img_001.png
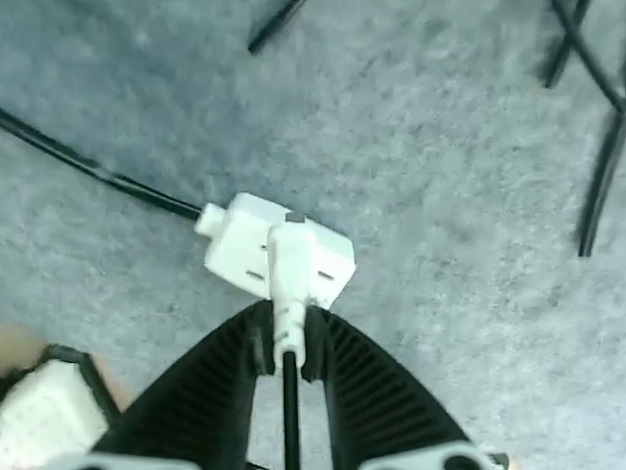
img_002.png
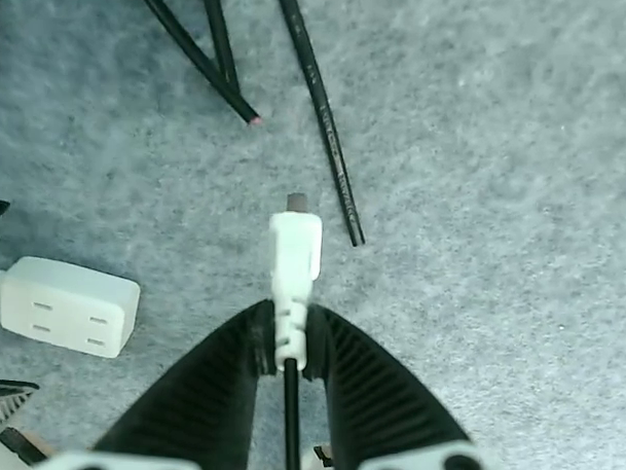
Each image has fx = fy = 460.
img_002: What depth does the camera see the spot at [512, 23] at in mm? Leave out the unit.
150

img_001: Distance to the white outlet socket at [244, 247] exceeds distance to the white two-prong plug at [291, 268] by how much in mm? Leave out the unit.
29

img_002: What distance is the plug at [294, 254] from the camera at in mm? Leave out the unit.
126

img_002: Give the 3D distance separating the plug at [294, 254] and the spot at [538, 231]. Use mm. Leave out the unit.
115

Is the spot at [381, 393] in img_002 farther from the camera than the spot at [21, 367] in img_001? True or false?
False.

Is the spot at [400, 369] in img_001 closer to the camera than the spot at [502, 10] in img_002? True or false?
True.

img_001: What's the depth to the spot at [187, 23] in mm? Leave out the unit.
138

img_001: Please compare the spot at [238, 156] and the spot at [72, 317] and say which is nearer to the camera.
spot at [238, 156]

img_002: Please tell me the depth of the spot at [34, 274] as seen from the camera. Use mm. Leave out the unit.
185

